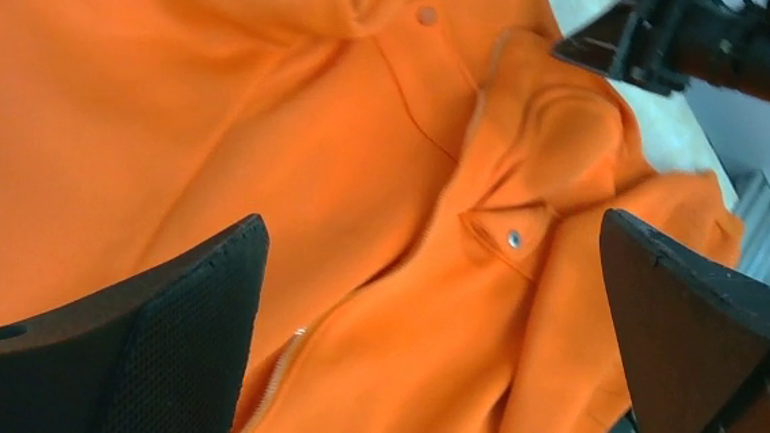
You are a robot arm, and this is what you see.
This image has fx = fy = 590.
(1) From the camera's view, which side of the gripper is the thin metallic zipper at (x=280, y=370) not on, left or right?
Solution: Right
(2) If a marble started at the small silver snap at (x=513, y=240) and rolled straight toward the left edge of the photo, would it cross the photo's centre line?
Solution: Yes
